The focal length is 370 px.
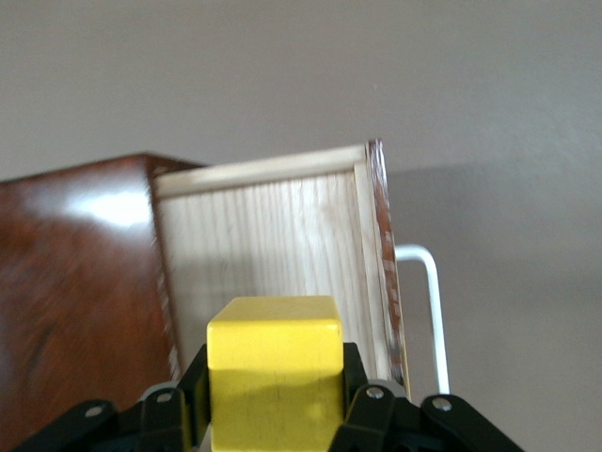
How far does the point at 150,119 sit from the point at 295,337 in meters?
0.44

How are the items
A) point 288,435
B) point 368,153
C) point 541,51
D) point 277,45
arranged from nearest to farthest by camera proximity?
1. point 288,435
2. point 368,153
3. point 541,51
4. point 277,45

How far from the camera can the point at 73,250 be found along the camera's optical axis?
265mm

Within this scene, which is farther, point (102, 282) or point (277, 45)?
point (277, 45)

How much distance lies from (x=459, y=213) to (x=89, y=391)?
0.39 metres

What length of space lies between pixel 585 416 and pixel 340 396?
412 mm

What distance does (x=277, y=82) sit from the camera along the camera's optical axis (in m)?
0.44

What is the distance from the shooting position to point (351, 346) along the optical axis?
0.498ft

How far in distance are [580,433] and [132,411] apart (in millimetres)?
481

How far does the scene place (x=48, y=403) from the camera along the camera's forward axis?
28.0cm

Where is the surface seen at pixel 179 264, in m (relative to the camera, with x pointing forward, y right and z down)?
(0.341, -0.117, 0.034)

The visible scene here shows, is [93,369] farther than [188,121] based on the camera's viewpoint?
No

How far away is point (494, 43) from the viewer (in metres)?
0.39

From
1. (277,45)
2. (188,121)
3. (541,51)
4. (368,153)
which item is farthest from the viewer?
(188,121)

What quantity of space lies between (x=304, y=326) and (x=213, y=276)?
0.22 m

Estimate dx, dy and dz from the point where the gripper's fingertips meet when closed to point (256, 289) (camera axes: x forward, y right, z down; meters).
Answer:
(0.168, -0.032, -0.003)

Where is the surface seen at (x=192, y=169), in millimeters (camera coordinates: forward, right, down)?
(309, -94, -49)

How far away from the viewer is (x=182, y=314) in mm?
342

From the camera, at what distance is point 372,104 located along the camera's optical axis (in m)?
0.42

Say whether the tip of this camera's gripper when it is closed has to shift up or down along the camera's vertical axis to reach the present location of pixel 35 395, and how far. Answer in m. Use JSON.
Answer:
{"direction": "down", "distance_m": 0.071}

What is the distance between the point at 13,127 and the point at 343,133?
48.9 cm

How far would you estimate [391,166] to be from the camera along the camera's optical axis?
418 millimetres

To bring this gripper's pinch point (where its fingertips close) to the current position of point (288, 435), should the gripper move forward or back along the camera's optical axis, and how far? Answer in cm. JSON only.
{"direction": "back", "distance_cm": 2.8}

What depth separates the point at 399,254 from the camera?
0.28m

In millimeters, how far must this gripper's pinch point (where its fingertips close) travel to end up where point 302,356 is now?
31

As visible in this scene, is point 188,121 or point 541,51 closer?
point 541,51

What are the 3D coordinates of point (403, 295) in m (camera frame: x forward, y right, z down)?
(0.424, 0.117, 0.079)
